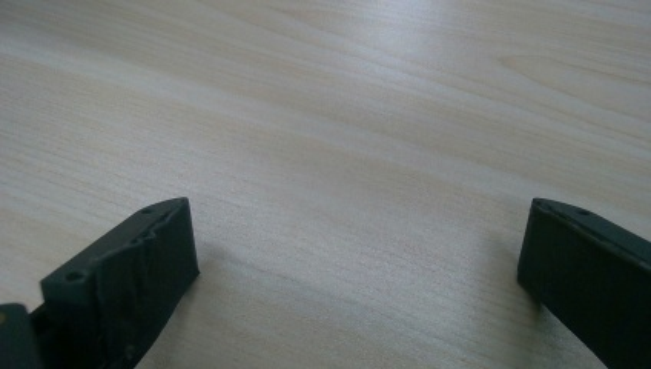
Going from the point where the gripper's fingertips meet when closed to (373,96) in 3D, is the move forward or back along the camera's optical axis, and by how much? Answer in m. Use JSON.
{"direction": "forward", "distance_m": 0.018}

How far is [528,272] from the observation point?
0.277 feet

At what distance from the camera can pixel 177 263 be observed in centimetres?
7.8

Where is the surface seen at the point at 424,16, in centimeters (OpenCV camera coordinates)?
(4.6, -7.7, 15.0)

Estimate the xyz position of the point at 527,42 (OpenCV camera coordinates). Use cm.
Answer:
(8.9, -6.2, 14.4)

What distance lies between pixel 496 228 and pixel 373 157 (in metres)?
0.046

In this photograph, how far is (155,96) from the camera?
0.129 meters

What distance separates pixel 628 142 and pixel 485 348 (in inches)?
3.78

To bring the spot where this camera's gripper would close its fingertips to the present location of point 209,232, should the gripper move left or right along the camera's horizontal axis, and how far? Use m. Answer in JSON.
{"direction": "left", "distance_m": 0.046}

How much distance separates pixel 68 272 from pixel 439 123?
11.7 cm

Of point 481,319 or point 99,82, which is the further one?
point 99,82

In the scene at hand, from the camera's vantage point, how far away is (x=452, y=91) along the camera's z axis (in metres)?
0.132

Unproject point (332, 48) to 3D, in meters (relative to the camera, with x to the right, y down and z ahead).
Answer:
(0.004, -0.058, 0.141)

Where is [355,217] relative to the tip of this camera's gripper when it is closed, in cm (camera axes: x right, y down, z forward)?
(0.1, 0.2, -0.3)

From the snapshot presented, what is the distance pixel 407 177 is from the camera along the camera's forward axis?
0.115m

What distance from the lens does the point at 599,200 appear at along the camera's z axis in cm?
11.2

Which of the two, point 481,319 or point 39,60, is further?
point 39,60

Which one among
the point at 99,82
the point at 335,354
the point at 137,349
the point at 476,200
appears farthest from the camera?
the point at 99,82

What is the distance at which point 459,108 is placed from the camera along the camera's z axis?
128 mm

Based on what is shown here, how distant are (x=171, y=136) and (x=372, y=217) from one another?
0.257 feet

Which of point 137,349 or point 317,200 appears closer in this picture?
point 137,349

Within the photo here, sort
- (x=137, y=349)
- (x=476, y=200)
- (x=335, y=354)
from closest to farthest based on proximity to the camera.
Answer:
(x=137, y=349)
(x=335, y=354)
(x=476, y=200)

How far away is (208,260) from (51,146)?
0.075 metres

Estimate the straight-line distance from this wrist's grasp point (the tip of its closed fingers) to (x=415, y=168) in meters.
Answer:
0.027

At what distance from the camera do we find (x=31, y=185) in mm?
113

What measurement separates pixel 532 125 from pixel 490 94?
19 millimetres

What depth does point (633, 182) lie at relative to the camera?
0.378 ft
